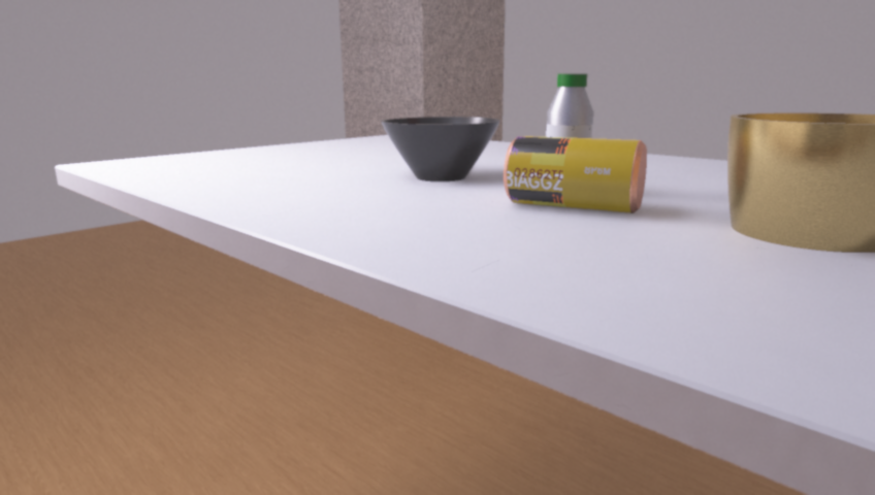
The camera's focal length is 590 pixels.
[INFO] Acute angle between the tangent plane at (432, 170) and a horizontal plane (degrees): 56
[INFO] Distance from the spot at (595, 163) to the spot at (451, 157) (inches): 8.3
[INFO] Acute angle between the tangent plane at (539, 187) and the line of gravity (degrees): 18
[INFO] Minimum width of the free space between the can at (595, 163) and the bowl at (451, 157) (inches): 3.4
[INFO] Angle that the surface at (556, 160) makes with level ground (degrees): 62
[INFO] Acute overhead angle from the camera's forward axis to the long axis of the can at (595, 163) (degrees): 64
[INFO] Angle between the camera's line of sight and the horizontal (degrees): 16
